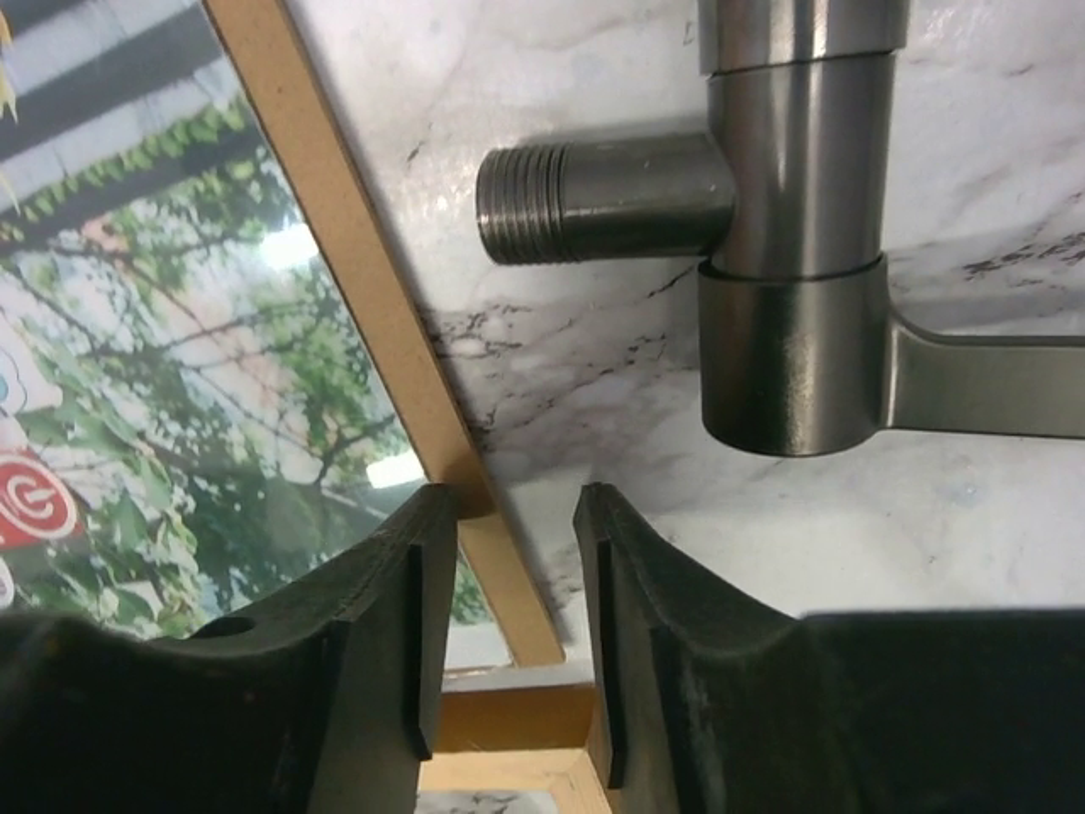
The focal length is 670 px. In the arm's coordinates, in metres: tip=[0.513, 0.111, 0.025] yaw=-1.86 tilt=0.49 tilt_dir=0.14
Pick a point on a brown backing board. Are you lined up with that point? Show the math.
Brown backing board: at (258, 33)
Spot straight below the gripper: (524, 488)
Gap right in the image ≈ -0.044 m
Gap up in the image ≈ 0.093 m
Image right, in the arm's axes = (cos(yaw), sin(yaw)) = (cos(-1.86), sin(-1.86)) = (-0.285, -0.958)
Image up, in the arm's axes = (-sin(yaw), cos(yaw)) = (0.958, -0.285)
Move = gap right × image right + gap up × image up = -0.044 × (-0.285, -0.958) + 0.093 × (0.958, -0.285) = (0.102, 0.016) m
Goal = tip + move = (0.513, 0.111) + (0.102, 0.016) = (0.615, 0.127) m
Length of the move = √(0.102² + 0.016²) = 0.103 m
Lined up (within 0.02 m)? 0.103 ≥ 0.02, so no
